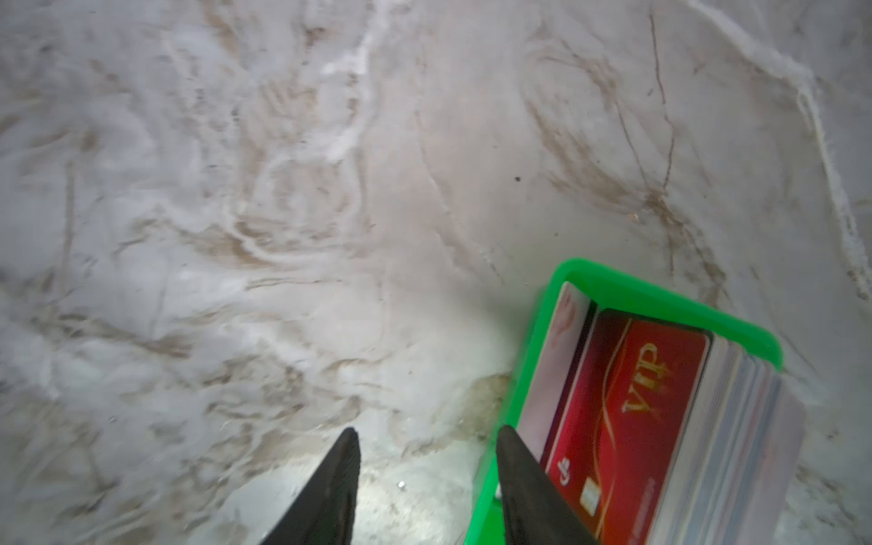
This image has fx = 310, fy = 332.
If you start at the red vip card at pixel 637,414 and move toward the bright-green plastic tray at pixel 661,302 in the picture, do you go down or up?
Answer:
up
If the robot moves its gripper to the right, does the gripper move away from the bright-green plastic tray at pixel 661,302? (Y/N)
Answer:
N
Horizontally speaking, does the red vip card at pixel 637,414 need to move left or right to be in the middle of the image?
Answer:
left
